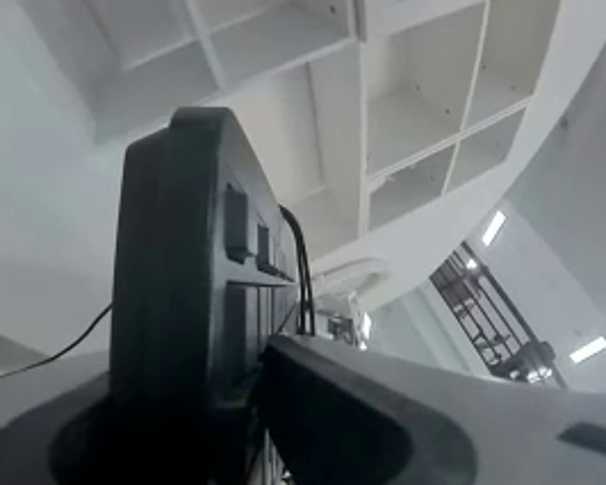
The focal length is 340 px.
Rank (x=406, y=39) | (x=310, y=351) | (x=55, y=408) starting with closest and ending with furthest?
(x=55, y=408) < (x=310, y=351) < (x=406, y=39)

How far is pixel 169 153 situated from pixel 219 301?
0.117 ft

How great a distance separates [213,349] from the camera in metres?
0.072

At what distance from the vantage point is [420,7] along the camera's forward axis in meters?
0.467

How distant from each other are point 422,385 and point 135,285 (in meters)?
0.069

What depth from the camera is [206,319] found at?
0.071 m

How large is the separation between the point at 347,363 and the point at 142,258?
0.193ft

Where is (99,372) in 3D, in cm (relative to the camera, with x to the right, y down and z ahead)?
(-4.9, 3.5, 7.7)

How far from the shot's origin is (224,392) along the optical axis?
0.078 metres

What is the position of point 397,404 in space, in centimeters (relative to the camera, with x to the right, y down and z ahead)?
(2.1, 3.5, 7.6)

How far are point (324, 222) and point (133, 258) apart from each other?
0.809 meters

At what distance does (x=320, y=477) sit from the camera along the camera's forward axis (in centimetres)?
9.2

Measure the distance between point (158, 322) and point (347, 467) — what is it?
0.059 metres

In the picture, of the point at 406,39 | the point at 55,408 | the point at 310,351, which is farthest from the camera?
the point at 406,39

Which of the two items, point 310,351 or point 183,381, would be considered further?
point 310,351

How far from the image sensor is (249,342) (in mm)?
94

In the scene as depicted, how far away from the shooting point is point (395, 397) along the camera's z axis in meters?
0.078

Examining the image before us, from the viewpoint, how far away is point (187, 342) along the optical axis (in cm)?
7.0

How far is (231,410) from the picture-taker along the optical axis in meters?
0.081

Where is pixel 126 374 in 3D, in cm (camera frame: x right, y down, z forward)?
(-3.7, 3.1, 6.9)

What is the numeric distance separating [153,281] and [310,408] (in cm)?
5.3

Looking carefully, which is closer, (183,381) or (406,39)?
(183,381)
